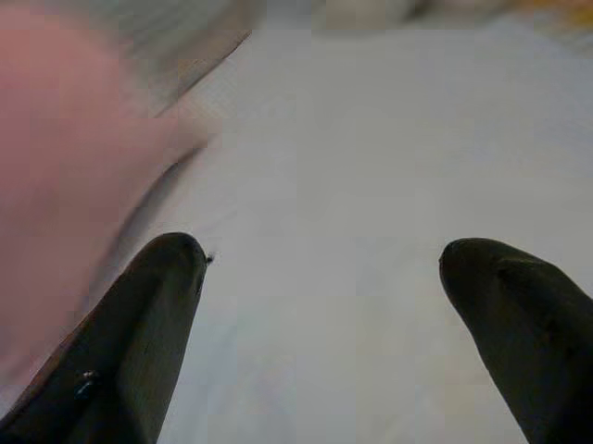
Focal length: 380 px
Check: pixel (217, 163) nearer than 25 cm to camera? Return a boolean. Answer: False
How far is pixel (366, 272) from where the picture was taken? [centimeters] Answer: 33.1 cm.
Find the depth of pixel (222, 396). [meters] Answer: 0.263 m.
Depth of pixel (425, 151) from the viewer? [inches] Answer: 18.6 in.
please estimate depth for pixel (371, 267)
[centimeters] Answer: 33.4 cm.
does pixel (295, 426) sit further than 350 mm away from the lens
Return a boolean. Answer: False
